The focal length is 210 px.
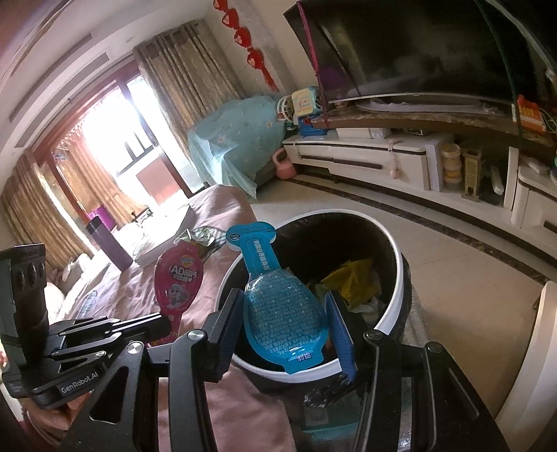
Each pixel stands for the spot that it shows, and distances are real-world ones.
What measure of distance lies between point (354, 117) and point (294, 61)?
0.93 m

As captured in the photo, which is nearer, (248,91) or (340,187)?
(340,187)

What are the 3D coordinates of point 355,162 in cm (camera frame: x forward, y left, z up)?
(105.8, -39.2, 41.2)

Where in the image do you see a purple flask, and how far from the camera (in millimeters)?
(109, 242), 499 millimeters

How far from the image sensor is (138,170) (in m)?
2.97

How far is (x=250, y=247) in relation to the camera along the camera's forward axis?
0.14m

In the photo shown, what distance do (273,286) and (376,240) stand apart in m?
0.15

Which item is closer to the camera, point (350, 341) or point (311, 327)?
point (350, 341)

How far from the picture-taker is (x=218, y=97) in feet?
6.71

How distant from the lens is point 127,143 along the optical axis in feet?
8.88

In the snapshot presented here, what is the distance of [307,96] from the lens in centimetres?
118.5

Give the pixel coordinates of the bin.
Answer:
[393, 313]

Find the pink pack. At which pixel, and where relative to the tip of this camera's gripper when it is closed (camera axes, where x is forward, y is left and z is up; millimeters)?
[178,278], offset (28, 85, 4)

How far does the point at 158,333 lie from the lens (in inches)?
5.51

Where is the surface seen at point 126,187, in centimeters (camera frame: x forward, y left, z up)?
(292.1, 270.1, 88.6)

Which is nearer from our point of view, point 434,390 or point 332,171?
point 434,390

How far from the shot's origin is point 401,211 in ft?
3.00

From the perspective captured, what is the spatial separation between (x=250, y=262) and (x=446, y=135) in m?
0.99

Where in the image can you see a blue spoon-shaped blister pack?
(278, 306)

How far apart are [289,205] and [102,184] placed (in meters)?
3.37

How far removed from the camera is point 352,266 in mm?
242
